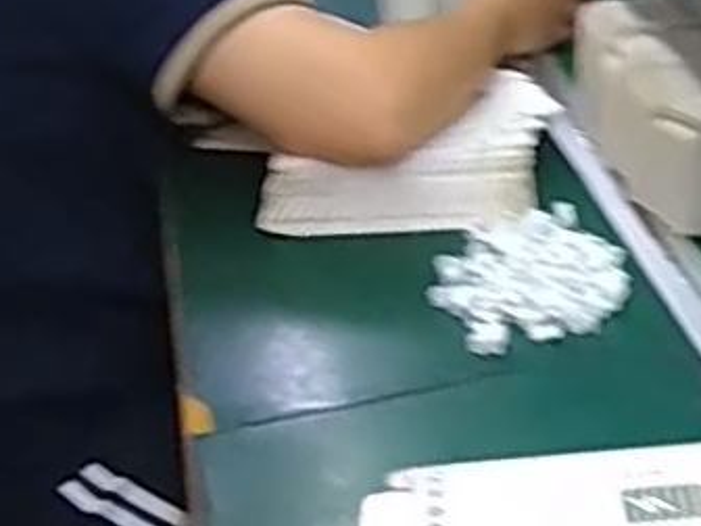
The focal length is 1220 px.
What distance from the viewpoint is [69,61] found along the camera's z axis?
0.899 meters

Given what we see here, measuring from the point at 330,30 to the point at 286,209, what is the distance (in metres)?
0.123

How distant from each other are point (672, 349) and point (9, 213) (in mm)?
501

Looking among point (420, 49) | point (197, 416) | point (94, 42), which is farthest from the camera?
point (94, 42)

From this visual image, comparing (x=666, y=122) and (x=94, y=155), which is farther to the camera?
(x=94, y=155)

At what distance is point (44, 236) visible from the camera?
93.7 cm

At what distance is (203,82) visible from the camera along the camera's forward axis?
2.695 ft

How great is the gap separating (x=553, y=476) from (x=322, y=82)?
37.1cm

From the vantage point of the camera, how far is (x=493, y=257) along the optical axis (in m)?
0.777

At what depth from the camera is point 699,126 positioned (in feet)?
2.409

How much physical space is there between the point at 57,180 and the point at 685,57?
0.467m

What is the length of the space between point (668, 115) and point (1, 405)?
1.804 ft

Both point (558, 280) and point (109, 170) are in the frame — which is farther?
point (109, 170)

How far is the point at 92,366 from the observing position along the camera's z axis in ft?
3.164

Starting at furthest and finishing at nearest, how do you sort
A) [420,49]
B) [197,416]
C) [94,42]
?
1. [94,42]
2. [420,49]
3. [197,416]

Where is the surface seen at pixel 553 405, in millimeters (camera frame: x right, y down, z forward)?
(115, 80, 681)

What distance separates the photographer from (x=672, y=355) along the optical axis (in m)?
0.691

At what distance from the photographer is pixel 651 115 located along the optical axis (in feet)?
2.477

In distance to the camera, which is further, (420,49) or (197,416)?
(420,49)

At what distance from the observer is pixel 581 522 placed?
0.456 metres

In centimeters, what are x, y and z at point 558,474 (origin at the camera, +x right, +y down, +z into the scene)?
(8.2, 8.4, 48.0)

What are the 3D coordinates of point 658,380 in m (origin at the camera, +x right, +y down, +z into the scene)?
(0.174, 0.067, 0.680)

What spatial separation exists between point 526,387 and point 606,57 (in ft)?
0.845
